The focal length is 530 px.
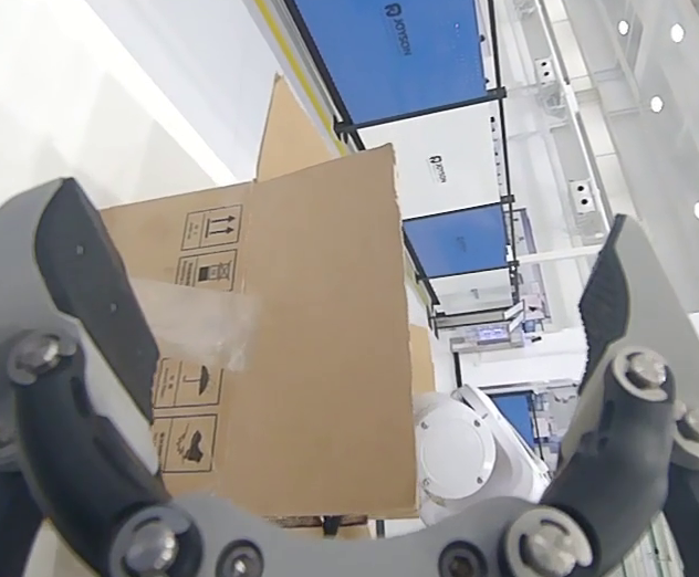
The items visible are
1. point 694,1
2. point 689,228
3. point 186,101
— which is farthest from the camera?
point 689,228

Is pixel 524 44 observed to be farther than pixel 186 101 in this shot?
Yes

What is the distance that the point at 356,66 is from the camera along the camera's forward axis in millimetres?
2976

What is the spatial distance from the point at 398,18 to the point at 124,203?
2582 mm

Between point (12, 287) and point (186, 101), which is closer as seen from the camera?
point (12, 287)

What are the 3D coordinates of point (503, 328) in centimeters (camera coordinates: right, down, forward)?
(173.7, 44.1, 608.2)

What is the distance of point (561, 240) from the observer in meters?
6.41

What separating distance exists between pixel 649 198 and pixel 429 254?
11.039 ft

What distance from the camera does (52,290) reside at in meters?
0.09

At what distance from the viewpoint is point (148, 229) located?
43.5 cm

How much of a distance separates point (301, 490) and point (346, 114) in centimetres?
329.7

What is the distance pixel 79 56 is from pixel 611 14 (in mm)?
8124

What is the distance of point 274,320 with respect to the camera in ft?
1.18

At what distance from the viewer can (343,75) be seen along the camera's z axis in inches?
119.89

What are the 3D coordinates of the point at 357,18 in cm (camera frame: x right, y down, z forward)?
(4.7, -144.5, 264.3)

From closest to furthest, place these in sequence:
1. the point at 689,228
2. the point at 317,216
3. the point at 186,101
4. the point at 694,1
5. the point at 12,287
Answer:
the point at 12,287 < the point at 317,216 < the point at 186,101 < the point at 694,1 < the point at 689,228

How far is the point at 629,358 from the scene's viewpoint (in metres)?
0.09

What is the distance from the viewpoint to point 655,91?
6322 mm

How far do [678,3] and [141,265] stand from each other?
23.425 feet

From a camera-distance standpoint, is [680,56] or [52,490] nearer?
[52,490]

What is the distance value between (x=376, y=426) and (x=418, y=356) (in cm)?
40.8

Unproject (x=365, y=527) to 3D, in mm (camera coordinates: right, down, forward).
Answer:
(16, 229, 550)

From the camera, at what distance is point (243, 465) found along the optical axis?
0.34m
